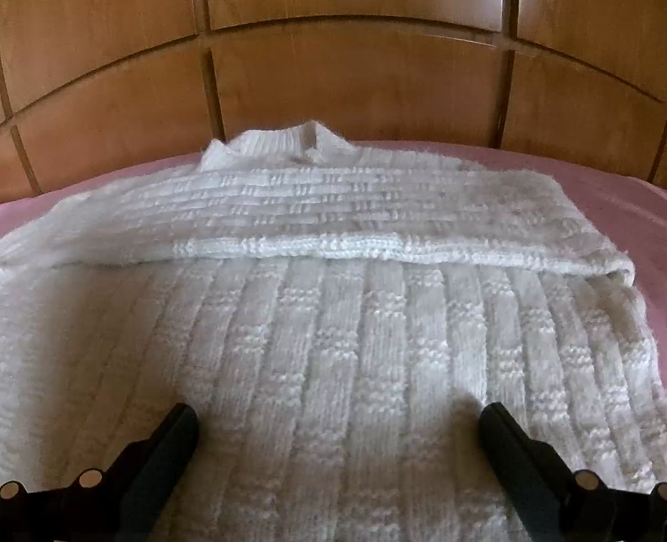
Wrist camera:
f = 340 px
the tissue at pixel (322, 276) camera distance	not in this picture
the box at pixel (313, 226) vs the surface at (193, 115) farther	no box visible
direct distance the surface at (221, 84)–the surface at (585, 184)	20 inches
white sweater pixel	(337, 359)
